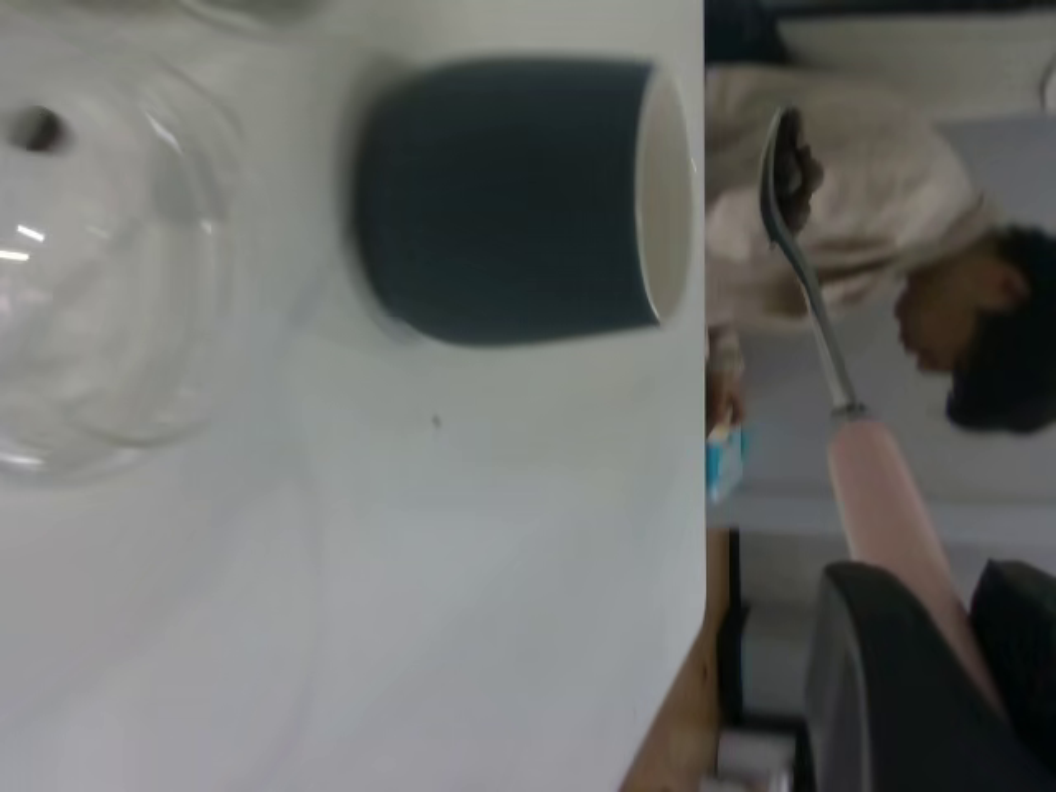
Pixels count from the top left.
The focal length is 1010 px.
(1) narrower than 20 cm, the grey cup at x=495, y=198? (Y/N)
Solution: Y
